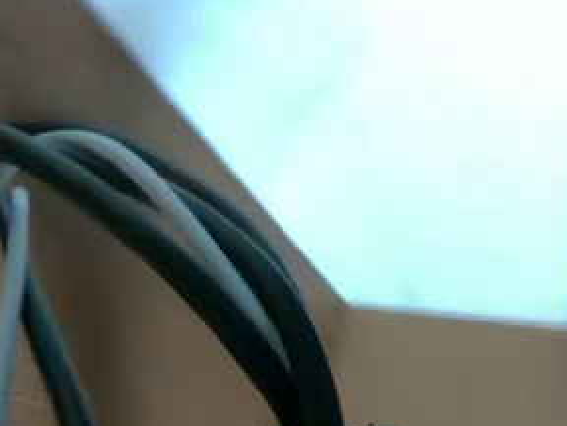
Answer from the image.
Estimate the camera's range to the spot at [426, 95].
about 48.5 centimeters

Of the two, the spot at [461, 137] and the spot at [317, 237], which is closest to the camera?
the spot at [461, 137]

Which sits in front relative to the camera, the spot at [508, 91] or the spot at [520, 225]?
the spot at [508, 91]

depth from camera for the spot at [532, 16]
about 38.6 centimeters

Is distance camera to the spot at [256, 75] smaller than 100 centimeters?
yes

